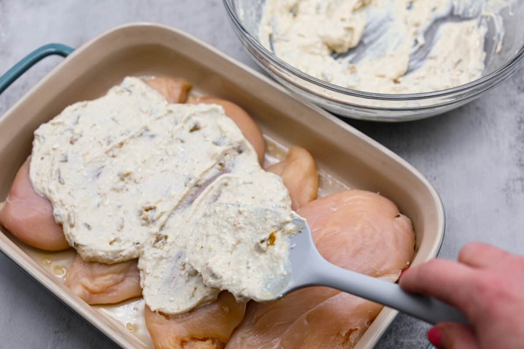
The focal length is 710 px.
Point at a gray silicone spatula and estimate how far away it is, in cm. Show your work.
Location: (360, 283)
Endpoints: (289, 257), (467, 321)
Span in the image = sqrt((467 - 289)^2 + (321 - 257)^2) = 189 px
Physical span ≈ 13.0 cm
Distance = focal length * physical span / span in the image = 710 * 13.0 / 189 = 48.8 cm
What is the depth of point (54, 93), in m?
0.636
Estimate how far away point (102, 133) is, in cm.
61.7
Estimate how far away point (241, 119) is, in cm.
63.6
